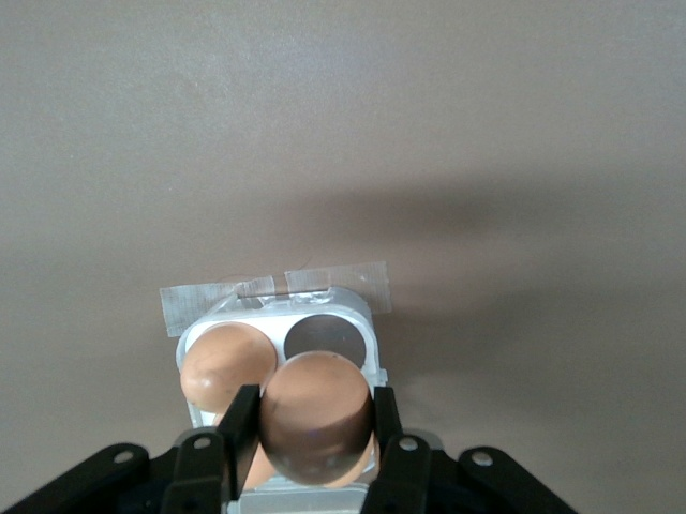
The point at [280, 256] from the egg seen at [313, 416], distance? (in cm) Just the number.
11.1
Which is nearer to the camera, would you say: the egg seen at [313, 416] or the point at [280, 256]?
egg seen at [313, 416]
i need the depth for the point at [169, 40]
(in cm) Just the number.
20.5
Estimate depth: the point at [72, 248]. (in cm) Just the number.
23.7
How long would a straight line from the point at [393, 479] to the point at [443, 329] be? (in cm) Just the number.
15.0
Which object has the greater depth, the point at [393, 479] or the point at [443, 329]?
point at [443, 329]
